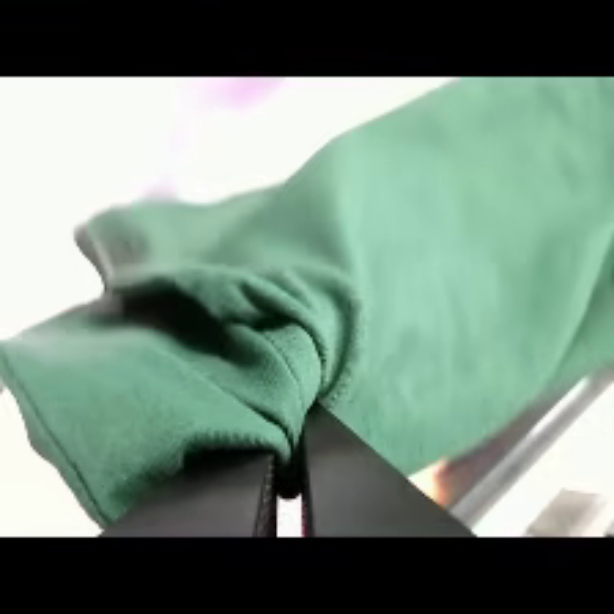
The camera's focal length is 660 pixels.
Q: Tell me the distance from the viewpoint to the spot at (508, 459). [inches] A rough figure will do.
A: 30
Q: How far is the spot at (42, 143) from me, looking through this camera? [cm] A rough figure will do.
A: 62
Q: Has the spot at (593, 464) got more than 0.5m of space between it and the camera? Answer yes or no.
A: yes
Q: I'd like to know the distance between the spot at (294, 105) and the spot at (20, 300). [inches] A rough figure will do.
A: 16
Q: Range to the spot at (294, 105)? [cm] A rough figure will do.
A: 78
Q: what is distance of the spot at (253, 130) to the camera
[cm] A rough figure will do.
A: 74
